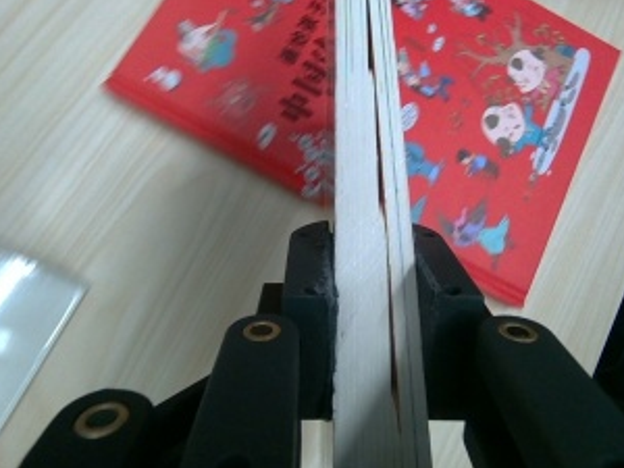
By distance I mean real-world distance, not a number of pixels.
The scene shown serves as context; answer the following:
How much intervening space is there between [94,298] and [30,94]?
4.41 inches

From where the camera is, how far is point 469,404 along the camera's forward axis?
0.078 m

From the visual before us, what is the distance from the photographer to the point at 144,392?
220 mm

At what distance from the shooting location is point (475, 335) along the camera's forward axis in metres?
0.076

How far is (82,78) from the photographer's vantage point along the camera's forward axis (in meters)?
0.240

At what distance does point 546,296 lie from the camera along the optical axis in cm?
25.0

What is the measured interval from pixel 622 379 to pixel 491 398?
330 millimetres

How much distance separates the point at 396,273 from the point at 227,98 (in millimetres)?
179

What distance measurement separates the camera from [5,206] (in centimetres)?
22.5

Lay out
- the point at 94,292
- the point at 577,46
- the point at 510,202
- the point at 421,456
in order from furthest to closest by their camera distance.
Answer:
the point at 577,46, the point at 510,202, the point at 94,292, the point at 421,456

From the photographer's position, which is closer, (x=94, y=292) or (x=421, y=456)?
(x=421, y=456)

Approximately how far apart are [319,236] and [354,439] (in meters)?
0.044

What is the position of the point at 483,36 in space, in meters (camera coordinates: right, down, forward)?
(0.100, -0.115, 0.259)

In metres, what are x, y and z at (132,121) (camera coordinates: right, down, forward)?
(-0.095, -0.059, 0.239)

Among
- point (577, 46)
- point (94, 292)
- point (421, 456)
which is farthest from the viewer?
point (577, 46)

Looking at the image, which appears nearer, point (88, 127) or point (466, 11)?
point (88, 127)

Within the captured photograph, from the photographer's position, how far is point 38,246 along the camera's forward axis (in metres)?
0.224

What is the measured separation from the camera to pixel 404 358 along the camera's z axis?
0.079 metres

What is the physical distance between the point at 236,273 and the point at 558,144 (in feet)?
0.638

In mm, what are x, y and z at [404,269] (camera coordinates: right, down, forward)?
(18, 7, 86)

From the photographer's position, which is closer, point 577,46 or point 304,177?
point 304,177

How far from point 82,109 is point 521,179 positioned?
0.239m

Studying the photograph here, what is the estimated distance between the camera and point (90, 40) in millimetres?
243
